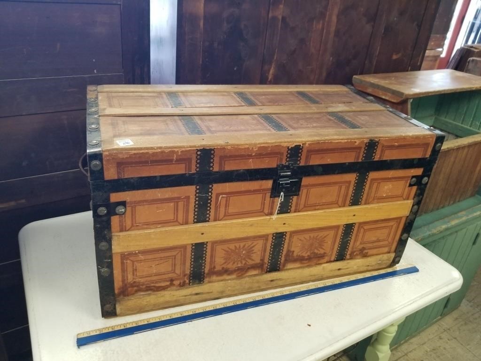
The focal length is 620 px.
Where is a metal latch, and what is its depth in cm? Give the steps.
Position in the image: (285, 182)
Edge pixels: (280, 196), (289, 163)
Size in pixels = √((289 − 280)² + (196 − 163)²) = 34 px
Actual size ≈ 7.8 cm
Depth = focal length × actual size / size in pixels = 620 × 7.8 / 34 = 142.2 cm
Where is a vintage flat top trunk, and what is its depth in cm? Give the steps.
Position in the image: (245, 188)
Edge pixels: (94, 203), (431, 169)
Size in pixels = √((431 − 94)² + (203 − 169)²) = 339 px
Actual size ≈ 80.3 cm
Depth = focal length × actual size / size in pixels = 620 × 80.3 / 339 = 146.9 cm
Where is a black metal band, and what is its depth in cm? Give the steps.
Position in the image: (249, 175)
Edge pixels: (90, 184), (432, 160)
Size in pixels = √((432 − 90)² + (184 − 160)²) = 343 px
Actual size ≈ 76.8 cm
Depth = focal length × actual size / size in pixels = 620 × 76.8 / 343 = 138.8 cm
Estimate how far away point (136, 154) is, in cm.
129.8
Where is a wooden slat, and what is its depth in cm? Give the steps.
Position in the image: (261, 137)
Edge pixels: (103, 145), (430, 133)
Size in pixels = √((430 − 103)² + (145 − 133)²) = 327 px
Actual size ≈ 73.8 cm
Depth = focal length × actual size / size in pixels = 620 × 73.8 / 327 = 139.9 cm
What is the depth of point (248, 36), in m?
1.826
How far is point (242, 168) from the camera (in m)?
1.398
